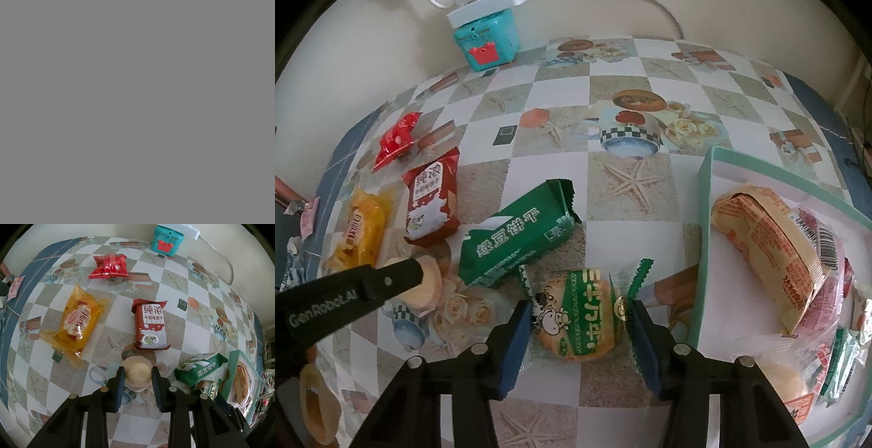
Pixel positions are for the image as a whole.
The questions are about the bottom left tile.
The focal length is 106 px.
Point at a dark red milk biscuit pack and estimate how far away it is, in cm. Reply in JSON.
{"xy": [150, 324], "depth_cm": 14.1}
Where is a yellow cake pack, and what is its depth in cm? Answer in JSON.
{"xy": [76, 322], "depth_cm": 10.9}
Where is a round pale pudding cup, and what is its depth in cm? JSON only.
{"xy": [138, 373], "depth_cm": 10.9}
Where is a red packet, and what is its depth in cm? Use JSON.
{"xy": [109, 266], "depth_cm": 14.1}
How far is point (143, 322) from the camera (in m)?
0.140
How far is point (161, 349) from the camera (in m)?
0.146
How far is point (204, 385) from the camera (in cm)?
13.2
